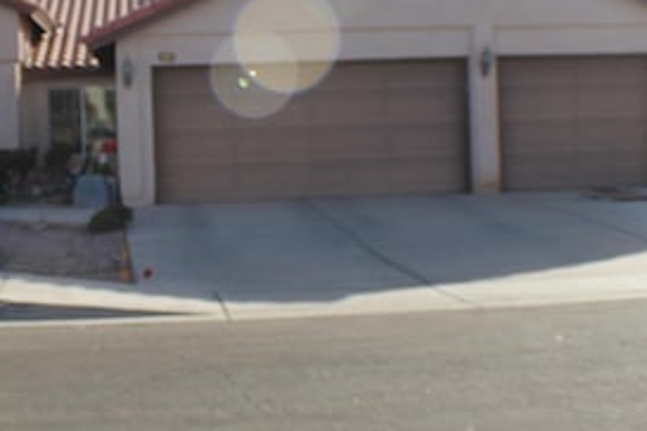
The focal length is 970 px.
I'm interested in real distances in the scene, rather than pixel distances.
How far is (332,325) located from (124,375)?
2431mm

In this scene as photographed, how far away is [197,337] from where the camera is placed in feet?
26.9

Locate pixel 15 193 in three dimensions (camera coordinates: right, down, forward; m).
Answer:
(-5.71, -0.40, 17.39)

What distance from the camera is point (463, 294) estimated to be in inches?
399

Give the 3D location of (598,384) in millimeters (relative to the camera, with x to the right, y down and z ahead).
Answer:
(1710, 1066, 6606)

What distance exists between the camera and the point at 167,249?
41.2 ft

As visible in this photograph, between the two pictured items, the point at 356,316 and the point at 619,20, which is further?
the point at 619,20

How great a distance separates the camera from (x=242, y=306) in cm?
969

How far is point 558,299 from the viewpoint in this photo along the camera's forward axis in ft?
32.3

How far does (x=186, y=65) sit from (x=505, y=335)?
372 inches

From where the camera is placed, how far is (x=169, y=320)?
9059 millimetres

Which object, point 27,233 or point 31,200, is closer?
point 27,233

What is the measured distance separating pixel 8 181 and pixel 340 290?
8.90 meters

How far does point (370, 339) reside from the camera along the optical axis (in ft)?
26.5

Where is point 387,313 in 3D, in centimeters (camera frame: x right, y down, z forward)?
(57, 91, 932)

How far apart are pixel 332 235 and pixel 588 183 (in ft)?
20.1

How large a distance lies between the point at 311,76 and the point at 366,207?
8.28ft

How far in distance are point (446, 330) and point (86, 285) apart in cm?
413

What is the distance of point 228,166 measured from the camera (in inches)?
645

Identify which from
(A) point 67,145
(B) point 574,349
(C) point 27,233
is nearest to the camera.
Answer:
(B) point 574,349

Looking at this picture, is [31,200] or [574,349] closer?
[574,349]

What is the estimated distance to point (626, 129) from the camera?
58.7 feet

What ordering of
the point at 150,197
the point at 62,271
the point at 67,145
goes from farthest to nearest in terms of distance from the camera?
the point at 67,145
the point at 150,197
the point at 62,271
